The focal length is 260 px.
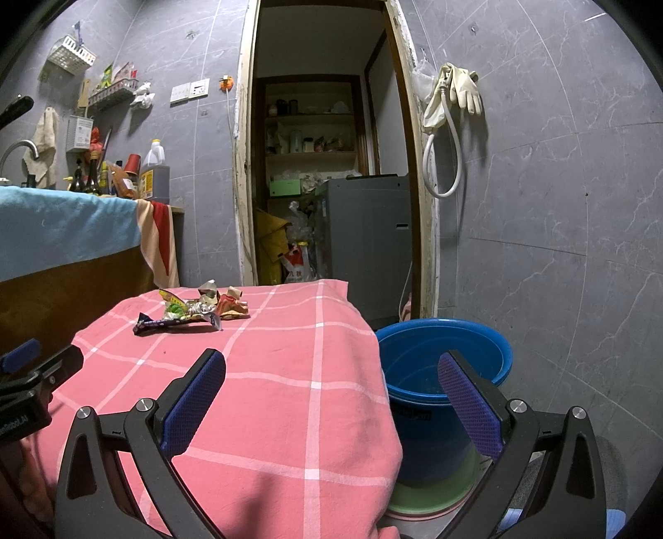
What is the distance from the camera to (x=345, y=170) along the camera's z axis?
2102 mm

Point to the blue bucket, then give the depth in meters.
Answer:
(413, 360), 0.520 meters

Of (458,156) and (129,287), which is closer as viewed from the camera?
(129,287)

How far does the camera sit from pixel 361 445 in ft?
0.56

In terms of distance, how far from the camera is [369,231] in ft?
4.22

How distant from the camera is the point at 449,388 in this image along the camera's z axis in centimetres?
9.5

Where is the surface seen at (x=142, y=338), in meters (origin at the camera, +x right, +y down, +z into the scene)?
(-0.262, 0.087, 0.281)

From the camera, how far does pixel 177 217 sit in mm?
808

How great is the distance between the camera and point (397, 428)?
324 millimetres

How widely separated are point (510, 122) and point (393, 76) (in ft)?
3.82

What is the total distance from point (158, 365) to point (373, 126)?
214.7cm

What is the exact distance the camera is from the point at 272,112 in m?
1.91

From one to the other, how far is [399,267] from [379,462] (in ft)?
4.11

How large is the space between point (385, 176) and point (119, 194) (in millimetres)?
1226

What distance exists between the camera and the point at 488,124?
0.62m

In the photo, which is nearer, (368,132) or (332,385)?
(332,385)

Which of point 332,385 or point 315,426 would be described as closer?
point 315,426

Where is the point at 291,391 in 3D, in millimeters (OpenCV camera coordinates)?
(-35, 107, 219)
